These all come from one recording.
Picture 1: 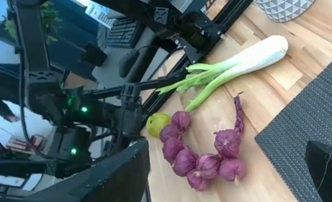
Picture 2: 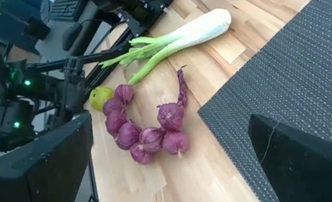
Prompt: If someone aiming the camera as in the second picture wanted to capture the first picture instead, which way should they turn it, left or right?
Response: left

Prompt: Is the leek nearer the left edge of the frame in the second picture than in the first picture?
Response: yes

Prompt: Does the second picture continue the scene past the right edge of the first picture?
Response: yes

